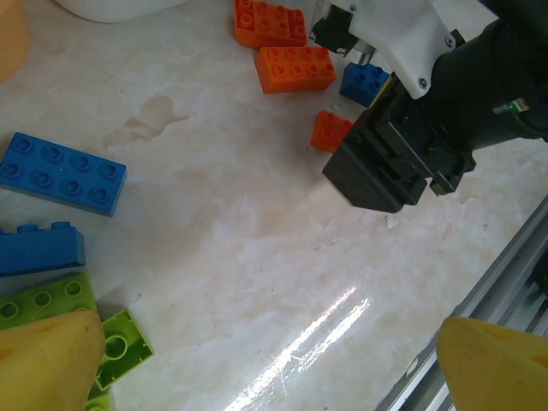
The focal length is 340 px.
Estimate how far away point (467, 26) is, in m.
0.411
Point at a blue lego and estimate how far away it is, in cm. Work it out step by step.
Position in the image: (43, 169)
Opposite edges: (53, 200), (69, 148)
Size in the image = sqrt((69 - 53)^2 + (200 - 148)^2) = 54 px
True size: about 3.3 cm
Depth = focal length * true size / size in the image = 340 * 3.3 / 54 = 20.8 cm
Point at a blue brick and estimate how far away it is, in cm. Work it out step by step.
Position in the image: (32, 250)
Opposite edges: (38, 229), (43, 270)
Size in the image = sqrt((43 - 38)^2 + (270 - 229)^2) = 41 px
True size: about 2.2 cm
Depth = focal length * true size / size in the image = 340 * 2.2 / 41 = 18.2 cm
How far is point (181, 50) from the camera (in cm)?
26.5
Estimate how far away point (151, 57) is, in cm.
25.5
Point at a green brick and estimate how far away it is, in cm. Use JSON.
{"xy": [128, 348], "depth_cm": 19.1}
